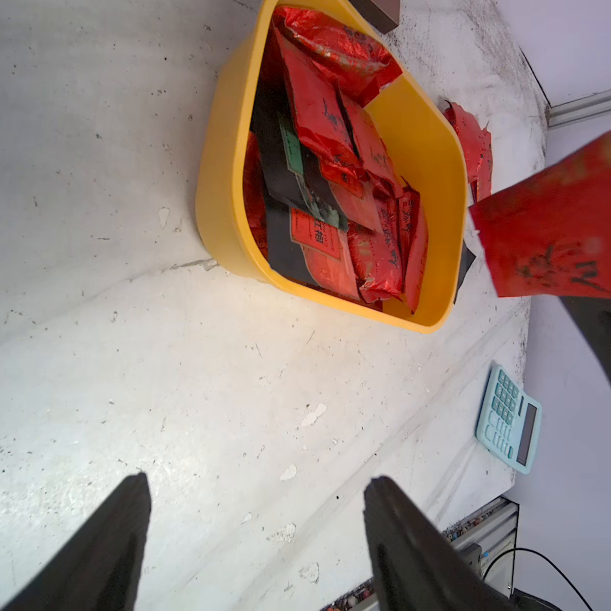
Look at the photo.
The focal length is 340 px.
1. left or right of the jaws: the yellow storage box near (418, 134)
right
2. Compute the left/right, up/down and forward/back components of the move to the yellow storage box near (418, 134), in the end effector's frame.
13.4 centimetres right / 7.5 centimetres up / 25.9 centimetres forward
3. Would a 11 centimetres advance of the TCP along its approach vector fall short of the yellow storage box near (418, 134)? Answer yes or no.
yes
